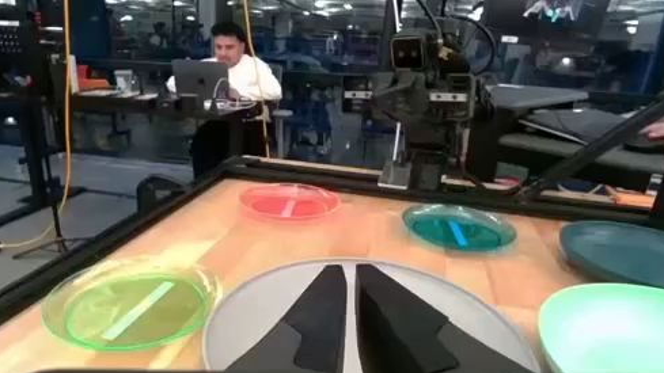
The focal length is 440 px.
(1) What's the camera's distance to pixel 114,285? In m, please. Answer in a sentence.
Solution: It's roughly 0.42 meters from the lens.
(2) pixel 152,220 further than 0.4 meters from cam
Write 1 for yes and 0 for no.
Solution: 1
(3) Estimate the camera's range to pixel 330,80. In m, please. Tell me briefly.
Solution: 3.38 meters.
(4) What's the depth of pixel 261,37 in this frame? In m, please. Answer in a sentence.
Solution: The camera is 3.37 meters from pixel 261,37.
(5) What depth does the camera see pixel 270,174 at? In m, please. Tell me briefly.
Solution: Roughly 0.79 meters.
